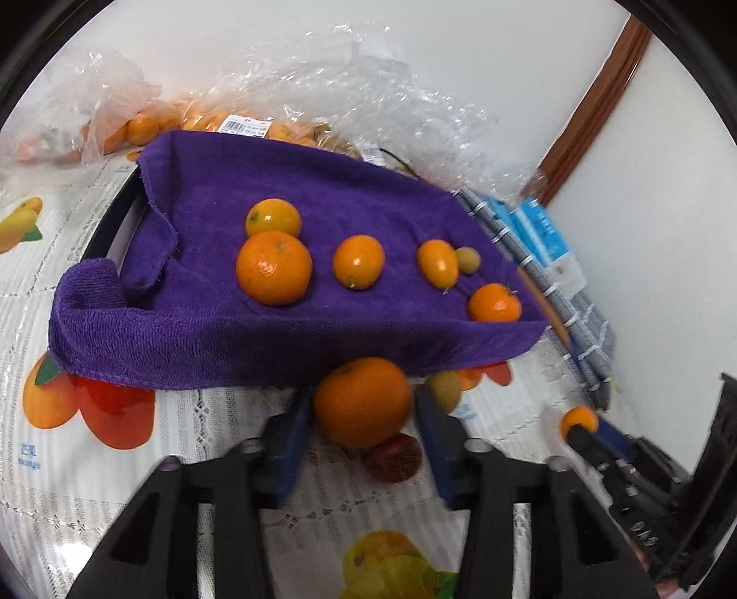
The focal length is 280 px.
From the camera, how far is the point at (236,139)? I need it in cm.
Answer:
Measured from the camera, the point at (236,139) is 19.4cm away.
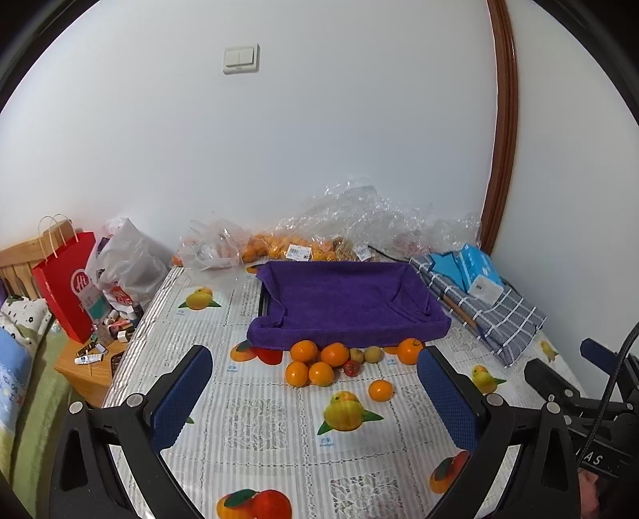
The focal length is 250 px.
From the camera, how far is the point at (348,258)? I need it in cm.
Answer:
Measured from the camera, the point at (348,258) is 58.4cm away.
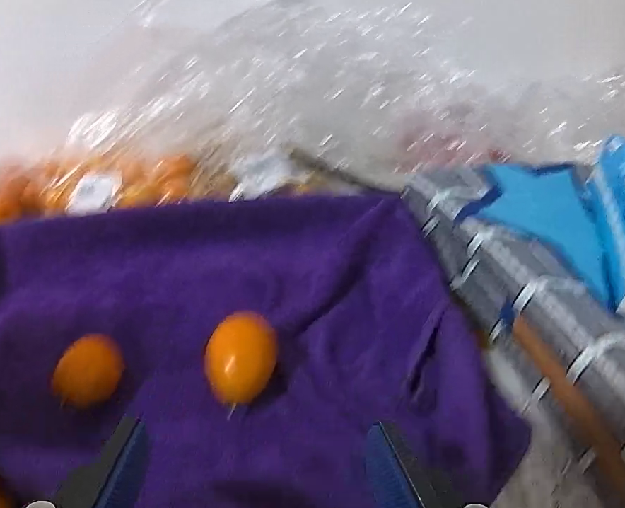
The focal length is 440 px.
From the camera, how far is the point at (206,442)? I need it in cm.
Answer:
Measured from the camera, the point at (206,442) is 17.2cm away.
